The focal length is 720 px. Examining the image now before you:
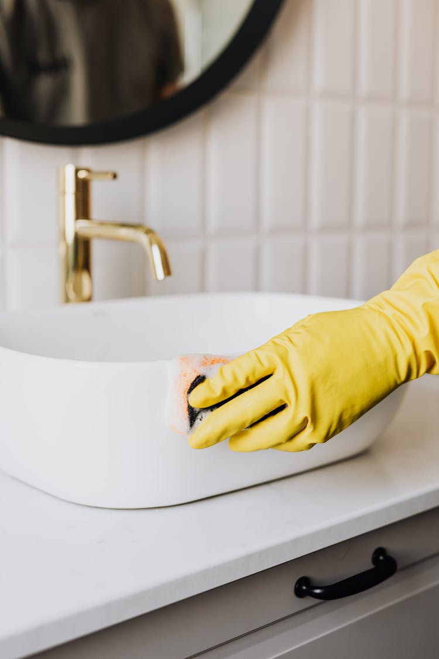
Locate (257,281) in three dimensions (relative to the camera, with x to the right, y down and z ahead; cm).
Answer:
(6, -8, 114)

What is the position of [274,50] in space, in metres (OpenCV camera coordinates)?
(0.08, -0.43, 1.11)

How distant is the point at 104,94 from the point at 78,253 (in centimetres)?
23

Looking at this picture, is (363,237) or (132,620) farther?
(363,237)

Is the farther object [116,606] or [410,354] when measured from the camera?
[410,354]

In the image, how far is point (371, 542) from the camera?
57 cm

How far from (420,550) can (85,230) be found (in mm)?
512

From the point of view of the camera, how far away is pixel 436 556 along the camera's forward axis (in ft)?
2.07

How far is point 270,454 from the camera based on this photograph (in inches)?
21.7

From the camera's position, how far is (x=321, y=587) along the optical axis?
0.52 metres

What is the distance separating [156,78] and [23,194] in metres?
0.24

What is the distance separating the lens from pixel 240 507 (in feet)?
1.75

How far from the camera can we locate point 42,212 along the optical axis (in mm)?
940

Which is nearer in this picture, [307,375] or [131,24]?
[307,375]

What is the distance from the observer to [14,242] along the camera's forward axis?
926 mm

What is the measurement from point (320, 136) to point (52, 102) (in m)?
0.47

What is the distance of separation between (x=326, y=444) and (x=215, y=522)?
0.12 m

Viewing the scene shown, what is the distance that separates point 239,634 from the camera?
50 centimetres

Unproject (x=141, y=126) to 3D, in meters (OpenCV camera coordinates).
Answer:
(-0.10, -0.27, 0.97)

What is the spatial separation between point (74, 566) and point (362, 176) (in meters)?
0.96

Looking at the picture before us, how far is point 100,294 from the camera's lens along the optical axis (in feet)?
3.29

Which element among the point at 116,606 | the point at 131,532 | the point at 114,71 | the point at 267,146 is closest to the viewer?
the point at 116,606

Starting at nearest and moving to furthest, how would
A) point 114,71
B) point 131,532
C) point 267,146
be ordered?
point 131,532
point 114,71
point 267,146
